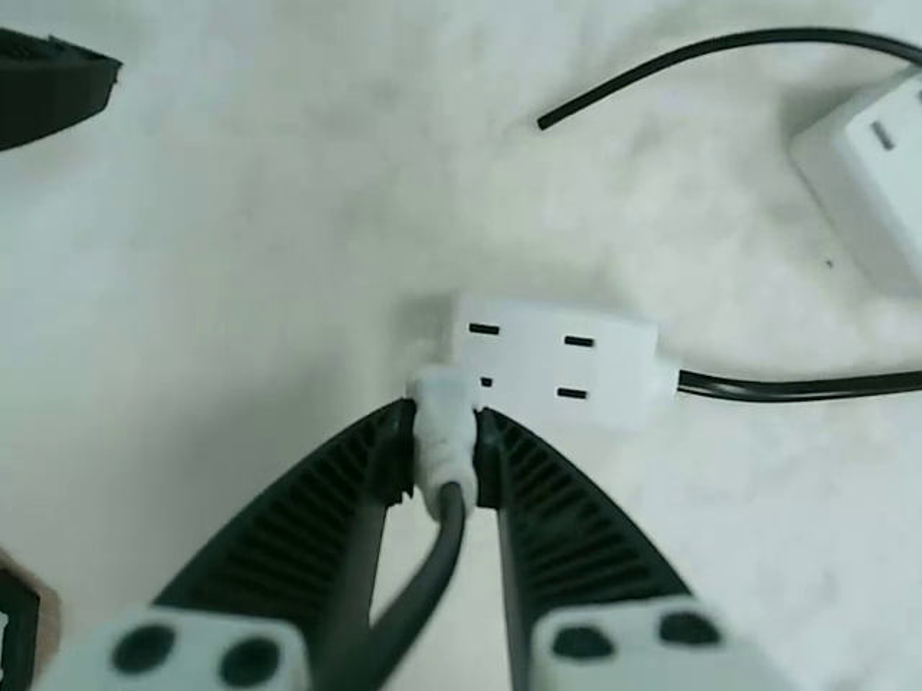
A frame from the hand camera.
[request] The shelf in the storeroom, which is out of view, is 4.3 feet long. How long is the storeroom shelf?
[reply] The storeroom shelf is 4.3 feet long.
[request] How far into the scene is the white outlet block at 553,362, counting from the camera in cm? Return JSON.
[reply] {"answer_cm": 16.0}
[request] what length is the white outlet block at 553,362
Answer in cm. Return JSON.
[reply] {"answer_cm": 5.8}
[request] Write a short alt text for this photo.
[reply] A robot gripper works above a pale surface with white slotted blocks and black cables.
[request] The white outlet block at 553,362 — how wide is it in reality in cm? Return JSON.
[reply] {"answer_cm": 3.2}
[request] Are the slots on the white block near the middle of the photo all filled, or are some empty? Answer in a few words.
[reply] Some are empty
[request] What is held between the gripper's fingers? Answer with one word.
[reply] Plug
